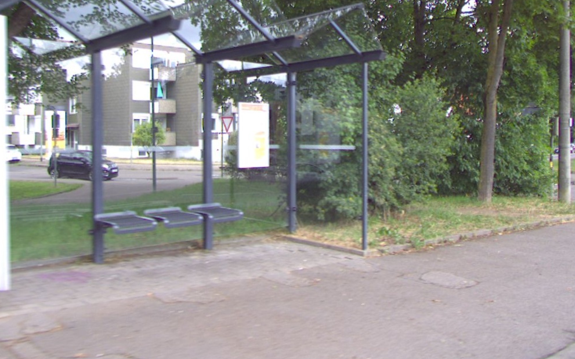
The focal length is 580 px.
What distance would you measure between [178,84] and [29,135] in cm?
1589

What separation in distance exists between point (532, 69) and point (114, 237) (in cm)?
1304

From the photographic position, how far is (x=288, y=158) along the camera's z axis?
8353 millimetres

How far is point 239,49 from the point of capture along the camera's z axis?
6591 mm

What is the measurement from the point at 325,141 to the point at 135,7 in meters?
4.32

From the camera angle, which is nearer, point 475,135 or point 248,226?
point 248,226

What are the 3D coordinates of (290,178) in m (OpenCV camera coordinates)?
(0.05, -0.02, 9.45)

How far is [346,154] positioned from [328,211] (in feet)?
3.20

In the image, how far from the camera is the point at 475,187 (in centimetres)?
1510

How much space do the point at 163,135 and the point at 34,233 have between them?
129 ft

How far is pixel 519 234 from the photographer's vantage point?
9.18m

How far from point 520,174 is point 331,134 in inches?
386

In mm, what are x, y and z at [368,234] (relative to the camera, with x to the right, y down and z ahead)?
(1005, 662, 7338)

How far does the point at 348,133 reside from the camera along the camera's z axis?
827 centimetres

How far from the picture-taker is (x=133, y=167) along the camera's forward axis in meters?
39.1

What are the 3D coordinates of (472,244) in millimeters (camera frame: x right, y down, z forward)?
(2538, 850, 8214)

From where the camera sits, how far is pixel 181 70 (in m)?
49.2

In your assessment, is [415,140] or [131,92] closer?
[415,140]

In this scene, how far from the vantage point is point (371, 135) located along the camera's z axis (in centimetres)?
834

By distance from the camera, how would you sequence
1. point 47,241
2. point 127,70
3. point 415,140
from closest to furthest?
point 47,241 → point 415,140 → point 127,70

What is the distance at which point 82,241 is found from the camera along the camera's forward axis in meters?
6.90

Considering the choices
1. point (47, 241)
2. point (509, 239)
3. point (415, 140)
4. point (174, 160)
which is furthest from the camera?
point (174, 160)

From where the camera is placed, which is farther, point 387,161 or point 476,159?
point 476,159
